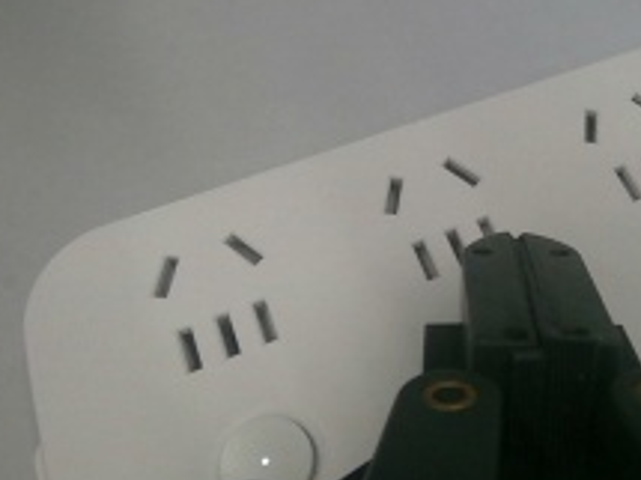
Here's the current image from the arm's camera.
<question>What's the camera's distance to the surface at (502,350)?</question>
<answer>7.0 cm</answer>
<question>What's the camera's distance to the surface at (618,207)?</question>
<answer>11.4 cm</answer>
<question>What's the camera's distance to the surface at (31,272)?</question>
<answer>15.9 cm</answer>
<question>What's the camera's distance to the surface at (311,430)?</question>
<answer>10.4 cm</answer>
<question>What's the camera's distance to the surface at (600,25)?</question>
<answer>17.2 cm</answer>
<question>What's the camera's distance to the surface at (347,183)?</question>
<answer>12.3 cm</answer>
